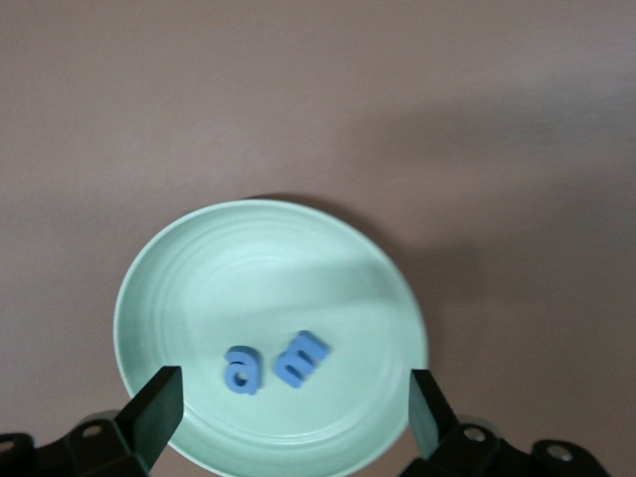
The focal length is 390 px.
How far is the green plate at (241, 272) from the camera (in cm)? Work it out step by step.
Actual span ≈ 19.8 cm
Edge pixels: (114, 338), (424, 338)
Span in pixels = 424 - 114 = 310 px
Depth = focal length × actual span / span in pixels = 390 × 19.8 / 310 = 24.9 cm
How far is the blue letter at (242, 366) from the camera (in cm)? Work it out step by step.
Actual span ≈ 3.4 cm
Edge pixels: (242, 346), (242, 393)
Span in pixels = 393 - 346 = 47 px
Depth = focal length × actual span / span in pixels = 390 × 3.4 / 47 = 28.2 cm
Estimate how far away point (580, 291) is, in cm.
23.9
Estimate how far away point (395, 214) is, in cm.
24.0
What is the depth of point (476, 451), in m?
0.098
